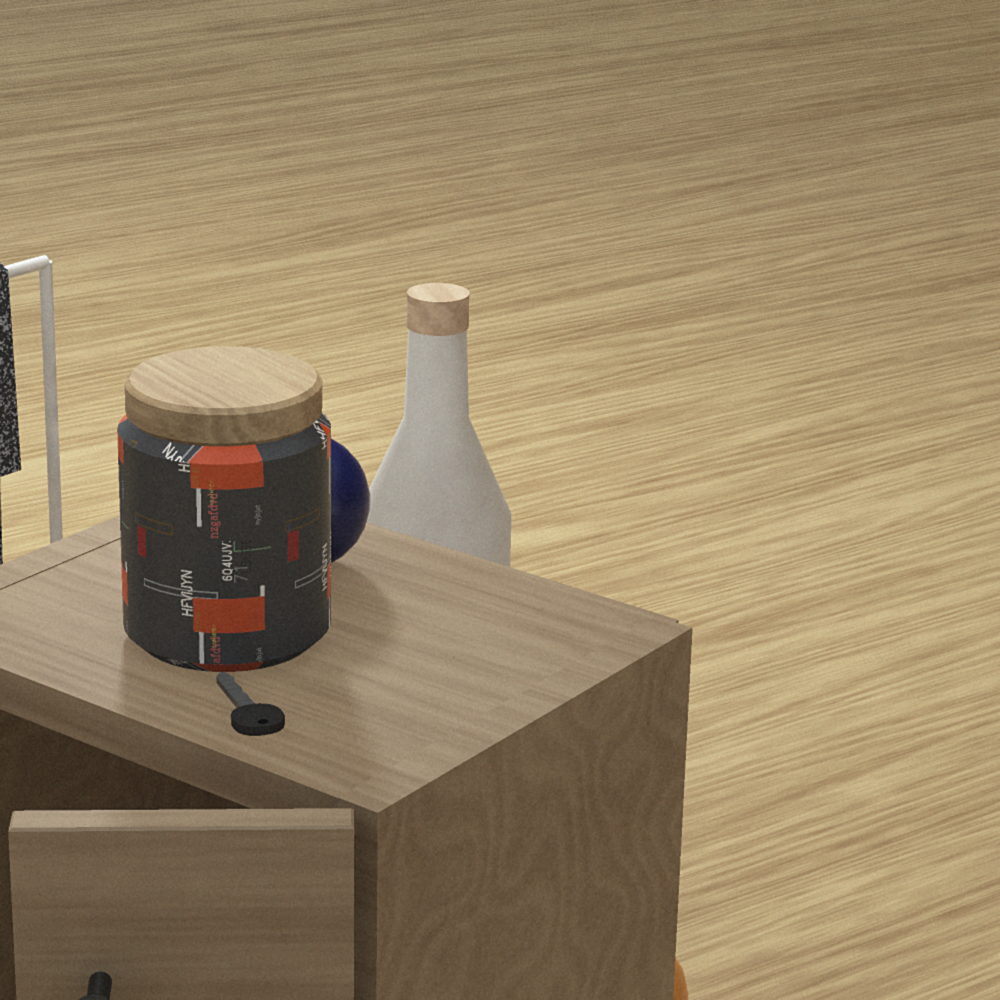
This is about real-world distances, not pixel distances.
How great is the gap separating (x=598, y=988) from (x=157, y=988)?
8.51 inches

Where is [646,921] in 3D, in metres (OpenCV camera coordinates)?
(0.059, 0.170, 1.139)

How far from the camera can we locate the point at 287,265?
94.53 inches

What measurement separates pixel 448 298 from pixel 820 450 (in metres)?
0.72

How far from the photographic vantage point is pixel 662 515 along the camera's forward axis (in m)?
1.89

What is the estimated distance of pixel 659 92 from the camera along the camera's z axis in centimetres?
300.8

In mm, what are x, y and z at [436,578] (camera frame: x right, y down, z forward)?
(-26, 32, 1152)

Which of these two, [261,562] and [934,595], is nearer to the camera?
[261,562]

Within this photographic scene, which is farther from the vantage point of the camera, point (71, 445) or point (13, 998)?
point (71, 445)

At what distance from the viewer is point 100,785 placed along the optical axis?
1.21m

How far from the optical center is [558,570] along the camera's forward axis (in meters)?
1.80

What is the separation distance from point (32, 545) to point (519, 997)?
828 millimetres

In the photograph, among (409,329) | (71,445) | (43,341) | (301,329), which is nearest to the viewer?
(409,329)

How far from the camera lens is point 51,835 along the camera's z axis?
94.9 cm

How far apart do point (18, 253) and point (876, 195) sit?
805mm

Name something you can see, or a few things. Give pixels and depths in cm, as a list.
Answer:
- jar [225, 508]: 103.3 cm

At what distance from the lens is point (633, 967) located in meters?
1.14

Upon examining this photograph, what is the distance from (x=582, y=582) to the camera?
1786 mm
